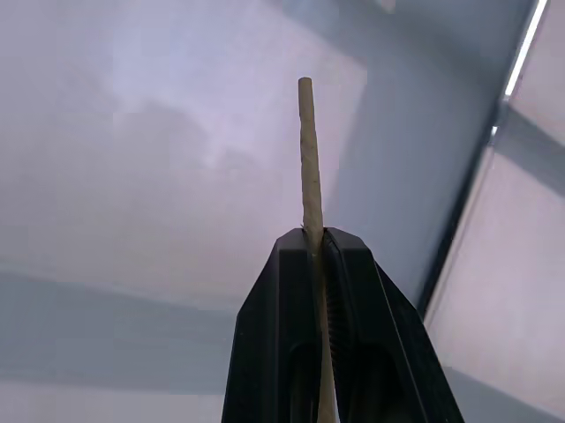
please estimate depth for the surface at x=379, y=293
Use mm. Roughly is fine. Number only.
Answer:
68
How do the surface at x=291, y=270 and the surface at x=497, y=192 compare, which is closer to the camera?
Answer:
surface at x=291, y=270
Distance from the surface at x=497, y=192 to the surface at x=516, y=107 in mm? Roughly is fine. Number only.
Answer:
220
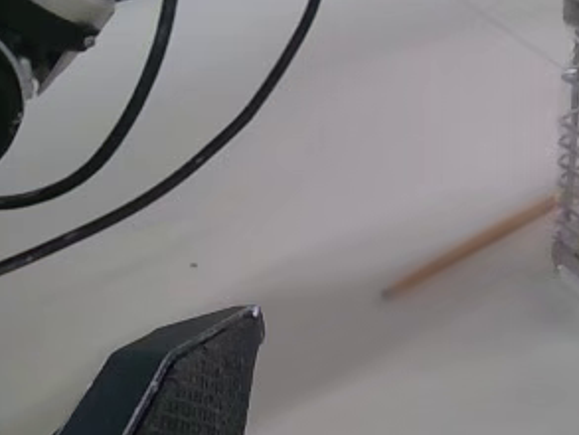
please estimate depth for the surface at x=0, y=149
Use mm. Roughly is fine. Number only.
Answer:
279
How do the surface at x=251, y=321 and the surface at x=404, y=218 compare, which is closer to the camera?
Answer:
surface at x=251, y=321
Distance from the surface at x=251, y=321 to the surface at x=574, y=248 in mm? Roughly is fine. Number only.
Answer:
295
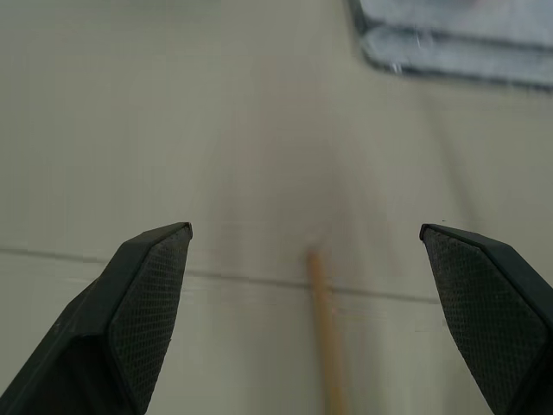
please estimate depth for the surface at x=270, y=307
Use mm. Roughly is fine. Number only.
Answer:
192
How do the surface at x=411, y=68 and the surface at x=344, y=357 compare, which is closer to the camera?
Answer:
surface at x=344, y=357
Distance from the surface at x=346, y=260 to the surface at x=411, y=68 in mm? Roughly is fine. Number only.
Answer:
186
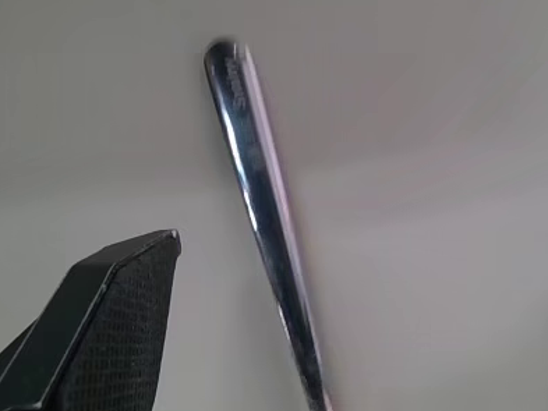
please estimate depth for the surface at x=251, y=321
Use mm. Roughly is fine. Number only.
Answer:
131
How do the surface at x=326, y=185 and the surface at x=161, y=270 compare, which is closer to the camera?
Answer:
surface at x=161, y=270
Distance from the surface at x=161, y=270 to the surface at x=310, y=208 in mm? Roughly is fine. Number only.
Answer:
56
